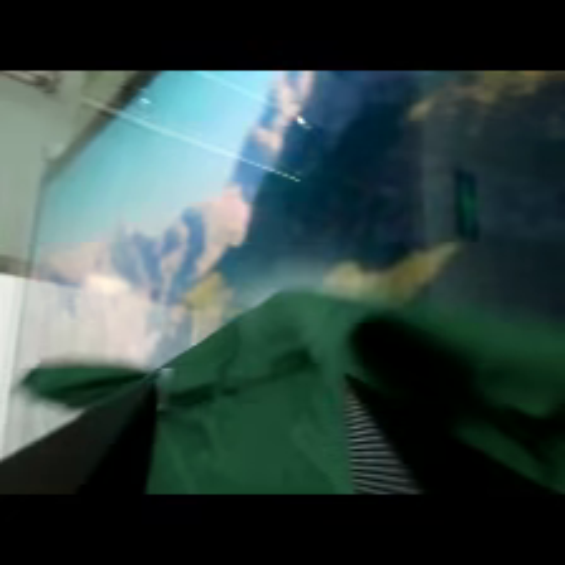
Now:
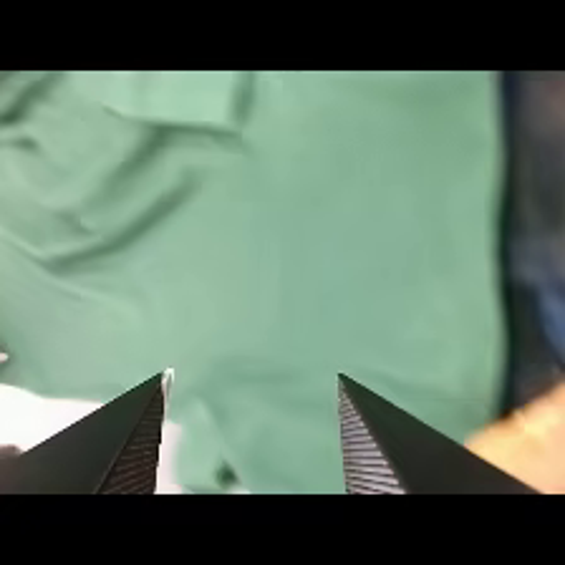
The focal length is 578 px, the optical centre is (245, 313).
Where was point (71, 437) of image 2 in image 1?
on the gripper
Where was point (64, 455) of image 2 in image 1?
on the gripper
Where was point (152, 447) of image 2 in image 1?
on the gripper
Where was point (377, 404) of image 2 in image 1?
on the gripper
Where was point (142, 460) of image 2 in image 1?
on the gripper
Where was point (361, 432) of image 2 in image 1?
on the gripper
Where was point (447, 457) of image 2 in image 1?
on the gripper
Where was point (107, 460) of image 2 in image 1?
on the gripper
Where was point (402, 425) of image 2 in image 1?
on the gripper
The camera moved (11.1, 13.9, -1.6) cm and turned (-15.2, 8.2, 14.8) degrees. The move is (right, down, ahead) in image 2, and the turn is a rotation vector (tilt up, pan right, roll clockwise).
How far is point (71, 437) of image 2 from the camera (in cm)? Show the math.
In image 1: it moves with the camera, so can't triangulate
Depth ≈ 12.1 cm
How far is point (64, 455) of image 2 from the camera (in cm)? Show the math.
In image 1: it moves with the camera, so can't triangulate
Depth ≈ 11.3 cm
